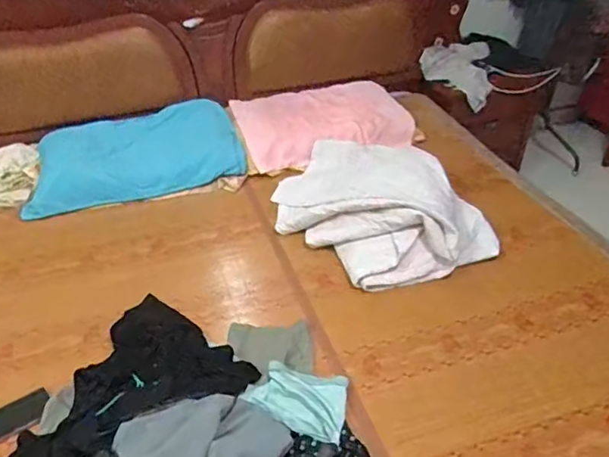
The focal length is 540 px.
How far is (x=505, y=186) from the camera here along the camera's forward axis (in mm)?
1761

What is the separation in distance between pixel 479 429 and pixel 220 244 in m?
0.818

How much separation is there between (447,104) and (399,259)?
102.7cm

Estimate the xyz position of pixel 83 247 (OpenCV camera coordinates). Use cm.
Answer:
(-63.6, 5.6, 151.2)

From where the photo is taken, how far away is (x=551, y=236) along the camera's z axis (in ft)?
5.039

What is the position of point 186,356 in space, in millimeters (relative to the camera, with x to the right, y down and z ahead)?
(-265, 287, 1188)

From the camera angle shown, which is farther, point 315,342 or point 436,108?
point 436,108

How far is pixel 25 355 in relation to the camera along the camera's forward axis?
1.185 metres

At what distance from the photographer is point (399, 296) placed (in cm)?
135.5

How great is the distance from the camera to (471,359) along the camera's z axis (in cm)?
121.2

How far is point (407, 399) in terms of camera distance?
113.9 centimetres

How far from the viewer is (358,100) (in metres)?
1.961

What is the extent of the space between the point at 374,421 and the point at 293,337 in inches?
10.38

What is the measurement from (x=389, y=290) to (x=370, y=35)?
1153mm

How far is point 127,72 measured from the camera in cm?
189.4

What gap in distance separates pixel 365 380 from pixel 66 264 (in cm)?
87.2

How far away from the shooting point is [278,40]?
2016 mm

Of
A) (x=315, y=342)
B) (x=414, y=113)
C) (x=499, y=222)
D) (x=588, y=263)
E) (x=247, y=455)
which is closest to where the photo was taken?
(x=247, y=455)

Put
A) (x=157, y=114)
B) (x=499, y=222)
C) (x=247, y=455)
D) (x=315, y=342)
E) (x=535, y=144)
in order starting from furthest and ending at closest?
(x=535, y=144) > (x=157, y=114) > (x=499, y=222) > (x=315, y=342) > (x=247, y=455)

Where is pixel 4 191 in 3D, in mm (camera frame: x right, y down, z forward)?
(-949, -116, 1650)

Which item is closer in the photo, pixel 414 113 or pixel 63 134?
pixel 63 134

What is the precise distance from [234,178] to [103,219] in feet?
1.416
